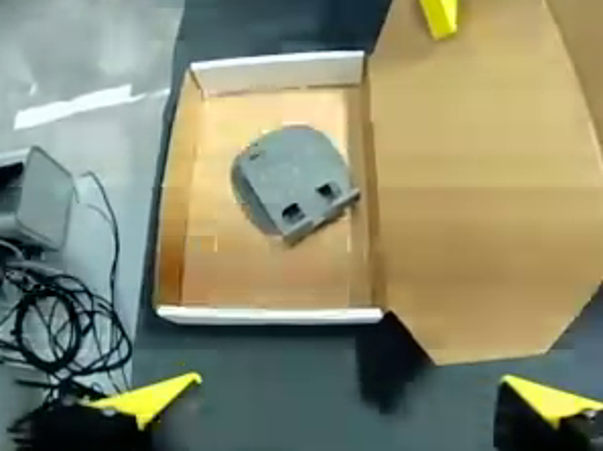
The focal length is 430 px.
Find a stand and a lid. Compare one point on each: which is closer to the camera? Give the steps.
Stand: pixel (293, 179), depth: about 29.9 cm
Lid: pixel (516, 159), depth: about 19.3 cm
Compare the depths: 19.3 < 29.9
Closer: lid
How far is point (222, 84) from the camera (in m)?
0.333
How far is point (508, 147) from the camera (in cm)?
19.8
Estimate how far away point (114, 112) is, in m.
1.236
